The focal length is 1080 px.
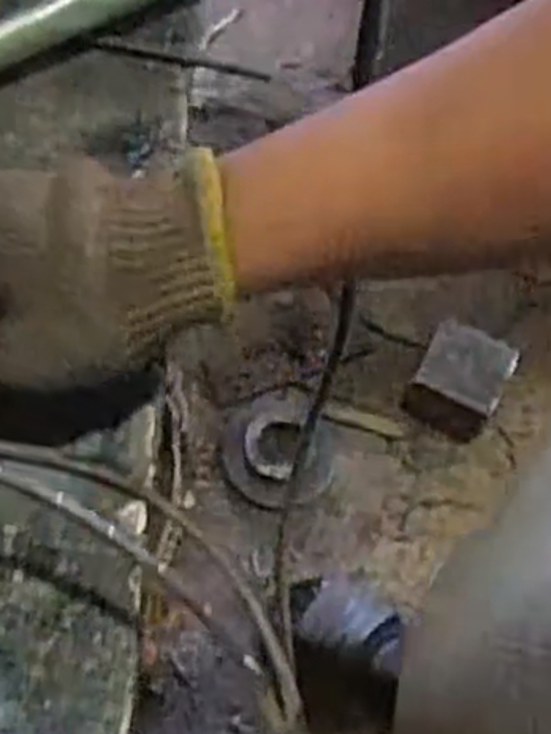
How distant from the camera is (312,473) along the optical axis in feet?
4.39

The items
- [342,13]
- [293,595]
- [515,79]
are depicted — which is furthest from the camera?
[342,13]

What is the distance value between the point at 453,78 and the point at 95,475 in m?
0.19

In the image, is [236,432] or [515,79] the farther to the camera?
[236,432]

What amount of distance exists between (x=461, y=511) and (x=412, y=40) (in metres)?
0.63

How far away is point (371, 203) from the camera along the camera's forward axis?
374mm

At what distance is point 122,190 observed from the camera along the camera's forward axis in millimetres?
378

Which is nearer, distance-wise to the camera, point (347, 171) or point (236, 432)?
point (347, 171)

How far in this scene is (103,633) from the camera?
1.240 ft

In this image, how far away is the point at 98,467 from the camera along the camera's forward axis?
0.41 metres

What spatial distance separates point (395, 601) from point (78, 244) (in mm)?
956

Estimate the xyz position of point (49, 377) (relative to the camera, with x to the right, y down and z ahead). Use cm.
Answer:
(-7.9, 0.4, 37.5)

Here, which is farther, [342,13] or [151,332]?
[342,13]

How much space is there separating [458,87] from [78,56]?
20.3 cm

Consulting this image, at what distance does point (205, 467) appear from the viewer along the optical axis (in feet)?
4.28

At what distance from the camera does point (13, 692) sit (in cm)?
37.0

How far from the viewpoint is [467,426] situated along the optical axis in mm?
1365

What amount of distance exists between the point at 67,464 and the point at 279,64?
119.7 cm

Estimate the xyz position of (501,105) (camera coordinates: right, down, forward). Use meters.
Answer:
(0.073, -0.086, 0.356)

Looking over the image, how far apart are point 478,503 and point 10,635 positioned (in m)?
0.98

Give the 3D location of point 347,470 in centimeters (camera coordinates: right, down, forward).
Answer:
(8.7, 12.6, 134.0)

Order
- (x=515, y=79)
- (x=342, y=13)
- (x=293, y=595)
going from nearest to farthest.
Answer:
(x=515, y=79)
(x=293, y=595)
(x=342, y=13)

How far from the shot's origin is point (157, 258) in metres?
0.37
